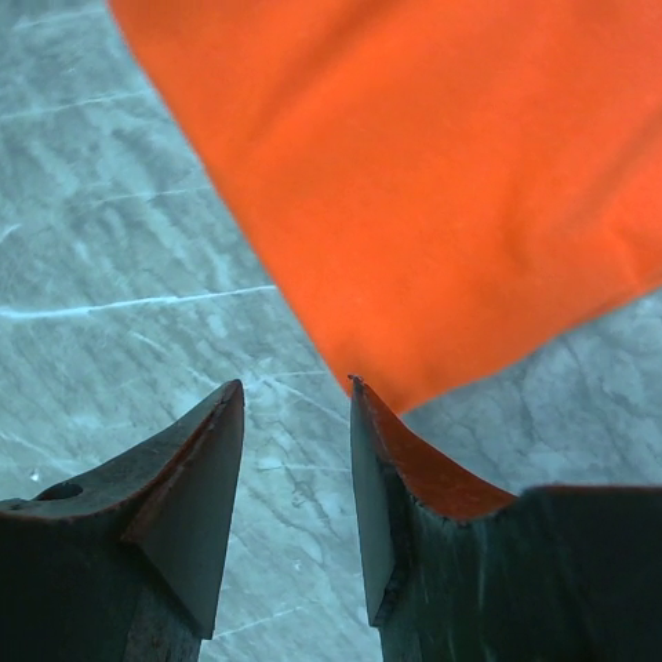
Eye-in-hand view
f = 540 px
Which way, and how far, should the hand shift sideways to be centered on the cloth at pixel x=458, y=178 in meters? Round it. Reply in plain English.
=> The lateral offset of the cloth at pixel x=458, y=178 from the gripper fingertips is 0.05 meters right.
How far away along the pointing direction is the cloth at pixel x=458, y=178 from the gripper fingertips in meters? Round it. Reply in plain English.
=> In the pointing direction, the distance still to close between the jaws and the cloth at pixel x=458, y=178 is 0.05 meters.
